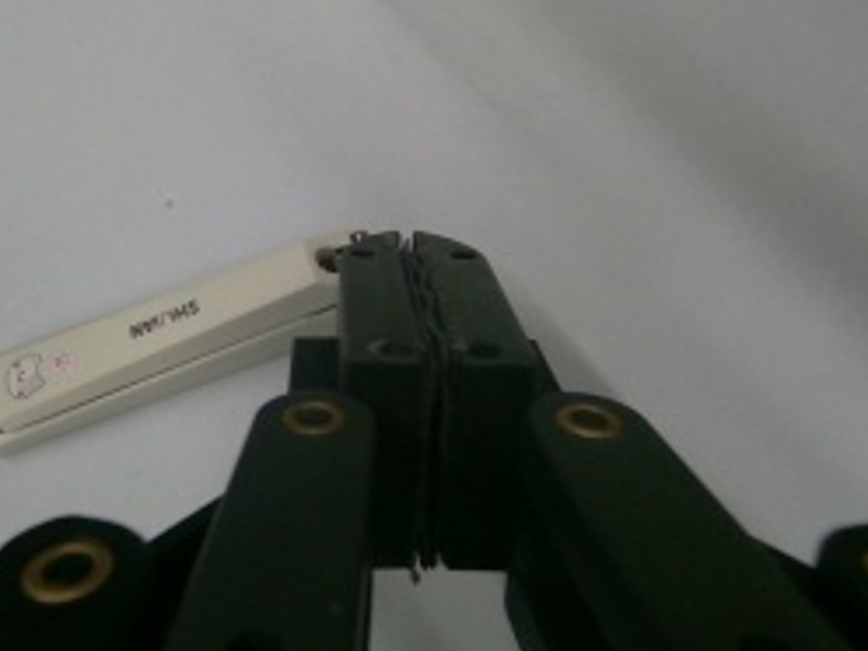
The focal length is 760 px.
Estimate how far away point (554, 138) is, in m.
0.138
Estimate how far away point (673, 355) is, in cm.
11.9
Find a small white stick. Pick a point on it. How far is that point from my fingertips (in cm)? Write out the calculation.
Where the fingertips would meet: pixel (388, 282), depth: about 11.2 cm
Small white stick: pixel (152, 344), depth: about 12.7 cm
Forward = object depth - fingertip depth = 12.7 - 11.2 = 1.5 cm
Right of the fingertips: about -3.8 cm
Down from the fingertips: about 1.1 cm
Total distance = sqrt(forward^2 + right^2 + down^2) = sqrt(1.5^2 + (-3.8)^2 + 1.1^2) = 4.2 cm
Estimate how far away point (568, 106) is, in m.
0.141
